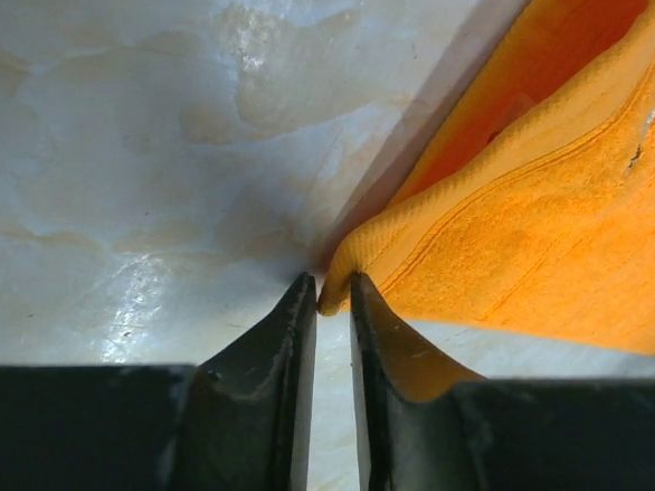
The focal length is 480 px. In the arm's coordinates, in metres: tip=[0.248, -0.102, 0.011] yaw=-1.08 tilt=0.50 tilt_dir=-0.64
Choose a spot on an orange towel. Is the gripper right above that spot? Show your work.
Orange towel: at (566, 228)
Spot straight below the gripper: (331, 284)
Gap right in the image ~ 0.106 m
Gap up in the image ~ -0.015 m, ignoring height (the point only appears above the landing spot because of the viewpoint)
Image right, in the arm's axes = (cos(yaw), sin(yaw)) = (cos(-1.08), sin(-1.08)) = (0.471, -0.882)
Image up, in the arm's axes = (-sin(yaw), cos(yaw)) = (0.882, 0.471)
Move = gap right * image right + gap up * image up = 0.106 * (0.471, -0.882) + (-0.015) * (0.882, 0.471) = (0.037, -0.101) m
Target = tip + move = (0.248, -0.102) + (0.037, -0.101) = (0.285, -0.203) m
Distance to move = sqrt(0.037**2 + (-0.101)**2) = 0.108 m
Lined up (within 0.02 m)? 0.108 >= 0.02, so no
